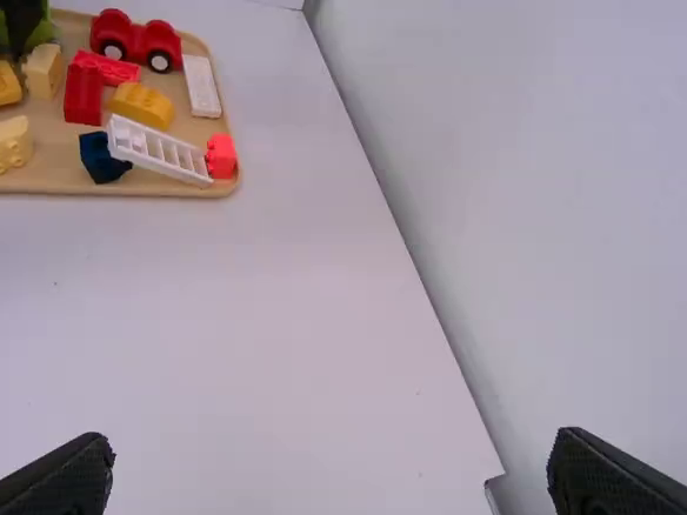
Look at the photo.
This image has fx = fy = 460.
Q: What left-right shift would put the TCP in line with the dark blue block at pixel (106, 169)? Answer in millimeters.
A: left by 202 mm
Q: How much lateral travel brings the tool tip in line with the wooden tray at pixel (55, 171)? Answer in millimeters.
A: left by 250 mm
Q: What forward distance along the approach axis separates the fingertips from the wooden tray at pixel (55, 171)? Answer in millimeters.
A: 346 mm
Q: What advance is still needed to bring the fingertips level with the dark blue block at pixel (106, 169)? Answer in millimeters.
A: 341 mm
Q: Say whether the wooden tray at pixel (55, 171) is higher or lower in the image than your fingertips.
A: higher
